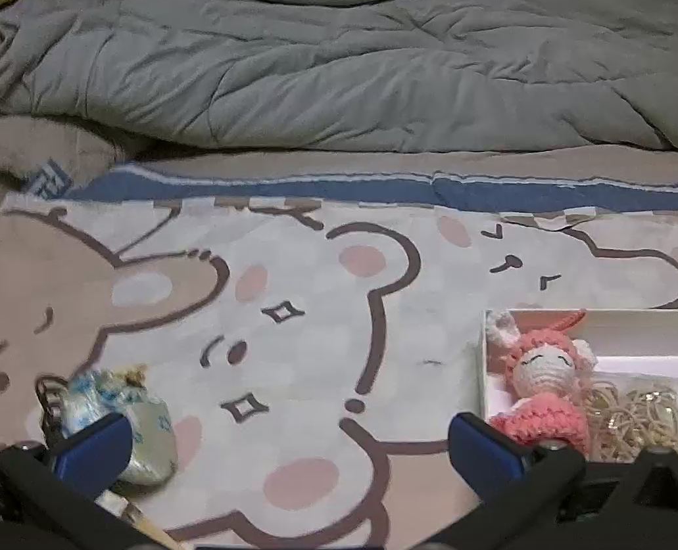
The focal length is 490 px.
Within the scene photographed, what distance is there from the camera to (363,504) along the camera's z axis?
0.286m

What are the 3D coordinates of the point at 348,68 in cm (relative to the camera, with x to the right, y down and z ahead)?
(1.9, -30.0, 66.6)

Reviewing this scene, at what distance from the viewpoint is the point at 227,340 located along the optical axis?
0.399 m

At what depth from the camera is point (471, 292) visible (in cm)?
43.0

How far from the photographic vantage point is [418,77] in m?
0.652

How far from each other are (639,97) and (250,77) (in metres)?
0.592

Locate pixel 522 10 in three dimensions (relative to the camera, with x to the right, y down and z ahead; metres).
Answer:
(0.350, -0.492, 0.770)

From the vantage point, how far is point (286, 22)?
2.473ft

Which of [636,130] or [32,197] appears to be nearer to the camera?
[32,197]

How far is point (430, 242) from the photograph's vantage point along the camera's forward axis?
0.477 metres

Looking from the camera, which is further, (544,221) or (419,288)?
(544,221)

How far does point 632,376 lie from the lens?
0.944 feet

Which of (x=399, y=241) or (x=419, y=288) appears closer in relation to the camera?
(x=419, y=288)

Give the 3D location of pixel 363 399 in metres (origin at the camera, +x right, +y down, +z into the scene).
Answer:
(0.018, 0.091, 0.350)

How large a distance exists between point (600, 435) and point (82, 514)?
0.304 m

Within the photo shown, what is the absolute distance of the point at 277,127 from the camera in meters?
0.659

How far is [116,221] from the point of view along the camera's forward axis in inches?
20.70

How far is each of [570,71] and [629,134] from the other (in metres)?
0.133

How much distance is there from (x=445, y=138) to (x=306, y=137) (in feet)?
0.635

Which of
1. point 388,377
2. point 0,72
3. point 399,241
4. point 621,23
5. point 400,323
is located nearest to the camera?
point 388,377

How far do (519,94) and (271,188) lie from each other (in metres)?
0.386

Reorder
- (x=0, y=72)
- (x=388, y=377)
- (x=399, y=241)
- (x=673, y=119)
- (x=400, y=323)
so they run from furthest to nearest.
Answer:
(x=673, y=119), (x=0, y=72), (x=399, y=241), (x=400, y=323), (x=388, y=377)

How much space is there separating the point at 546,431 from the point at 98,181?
567 millimetres
